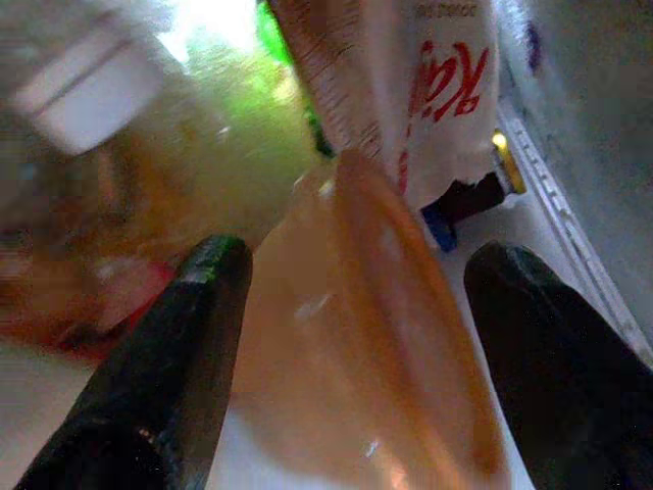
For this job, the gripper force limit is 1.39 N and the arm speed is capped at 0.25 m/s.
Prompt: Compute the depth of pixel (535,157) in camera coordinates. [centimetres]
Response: 47.1 centimetres

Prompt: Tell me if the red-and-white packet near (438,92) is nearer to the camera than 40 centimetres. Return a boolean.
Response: true

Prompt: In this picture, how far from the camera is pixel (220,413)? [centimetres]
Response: 7.6 centimetres

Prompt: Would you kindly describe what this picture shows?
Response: Two dark gripper fingers are on either side of a shiny, orange-brown object, with a packet bearing red lettering, a blurry clear container with a white cap and other items behind it on a pale surface.

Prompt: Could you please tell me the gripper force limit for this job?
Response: 1.39 N

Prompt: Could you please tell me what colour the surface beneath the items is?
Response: It looks white or pale grey.

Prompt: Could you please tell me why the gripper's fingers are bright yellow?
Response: They aren't yellow; they're black.

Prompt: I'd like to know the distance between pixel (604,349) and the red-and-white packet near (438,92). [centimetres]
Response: 24.6 centimetres

